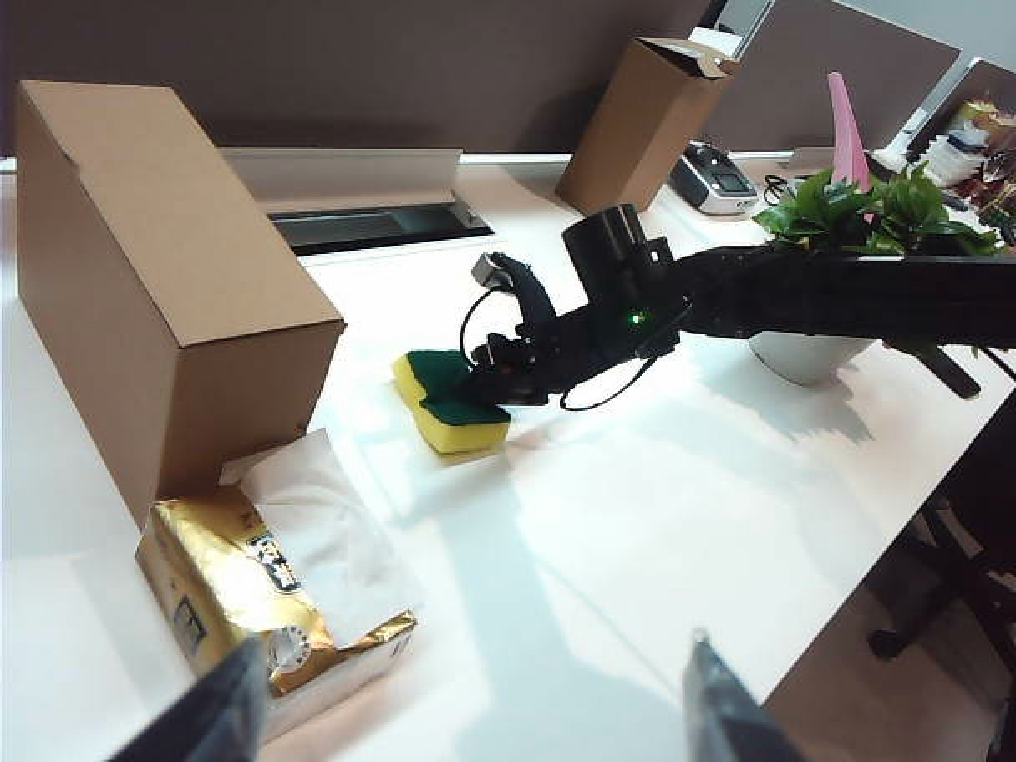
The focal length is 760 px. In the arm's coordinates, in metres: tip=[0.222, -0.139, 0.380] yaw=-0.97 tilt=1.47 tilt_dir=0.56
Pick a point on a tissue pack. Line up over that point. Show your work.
Tissue pack: pixel (224, 582)
Where the gripper would land: below the image
Error right in the image ≈ -0.067 m
Error up in the image ≈ 0.207 m
Image right, in the arm's axes = (cos(yaw), sin(yaw)) = (cos(-0.97), sin(-0.97)) = (0.565, -0.825)
Image up, in the arm's axes = (-sin(yaw), cos(yaw)) = (0.825, 0.565)
Move = error right × image right + error up × image up = -0.067 × (0.565, -0.825) + 0.207 × (0.825, 0.565) = (0.133, 0.172) m
Target = tip + move = (0.222, -0.139) + (0.133, 0.172) = (0.355, 0.033) m
Distance to move = √(0.133² + 0.172²) = 0.217 m
Lined up before moving (within 0.02 m)? 0.217 ≥ 0.02, so no
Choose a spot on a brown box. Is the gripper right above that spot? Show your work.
Brown box: pixel (187, 331)
Where the gripper would land: below the image
Error right in the image ≈ -0.117 m
Error up in the image ≈ 0.254 m
Image right, in the arm's axes = (cos(yaw), sin(yaw)) = (cos(-0.97), sin(-0.97)) = (0.565, -0.825)
Image up, in the arm's axes = (-sin(yaw), cos(yaw)) = (0.825, 0.565)
Move = error right × image right + error up × image up = -0.117 × (0.565, -0.825) + 0.254 × (0.825, 0.565) = (0.143, 0.240) m
Target = tip + move = (0.222, -0.139) + (0.143, 0.240) = (0.365, 0.101) m
Distance to move = √(0.143² + 0.240²) = 0.279 m
Lined up (within 0.02 m)? 0.279 ≥ 0.02, so no
